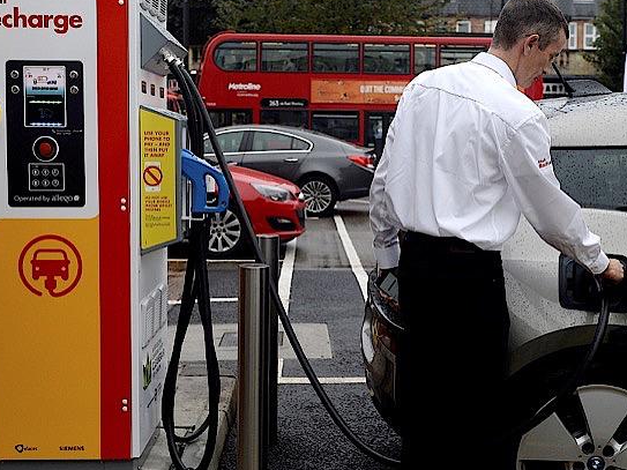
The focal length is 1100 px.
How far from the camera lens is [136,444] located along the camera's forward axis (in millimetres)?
4273

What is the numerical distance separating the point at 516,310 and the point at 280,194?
849 centimetres

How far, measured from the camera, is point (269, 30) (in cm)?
3910

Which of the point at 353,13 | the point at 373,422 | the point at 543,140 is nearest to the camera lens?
the point at 543,140

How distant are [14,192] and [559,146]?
2.12 meters

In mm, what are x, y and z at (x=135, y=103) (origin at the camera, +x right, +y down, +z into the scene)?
(-666, -494, 4121)

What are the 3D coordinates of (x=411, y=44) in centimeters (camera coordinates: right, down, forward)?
(249, -484, 2773)

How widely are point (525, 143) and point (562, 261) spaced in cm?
84

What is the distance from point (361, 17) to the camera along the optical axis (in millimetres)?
37820

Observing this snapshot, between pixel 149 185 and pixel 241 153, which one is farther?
pixel 241 153

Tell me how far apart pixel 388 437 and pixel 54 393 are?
196 cm

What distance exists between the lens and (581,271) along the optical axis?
4006 millimetres

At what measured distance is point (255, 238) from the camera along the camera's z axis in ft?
14.2

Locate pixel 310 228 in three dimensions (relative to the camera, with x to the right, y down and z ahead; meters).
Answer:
(-0.05, -0.10, 16.46)

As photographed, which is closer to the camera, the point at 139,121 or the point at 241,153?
the point at 139,121

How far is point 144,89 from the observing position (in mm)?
4323

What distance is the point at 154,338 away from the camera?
183 inches

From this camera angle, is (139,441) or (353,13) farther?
(353,13)

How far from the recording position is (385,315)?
14.2 feet

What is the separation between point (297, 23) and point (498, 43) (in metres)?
34.8

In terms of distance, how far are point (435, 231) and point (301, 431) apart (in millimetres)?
2502

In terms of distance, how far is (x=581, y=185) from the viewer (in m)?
4.28

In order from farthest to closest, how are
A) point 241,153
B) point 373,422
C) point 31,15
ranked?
point 241,153 → point 373,422 → point 31,15
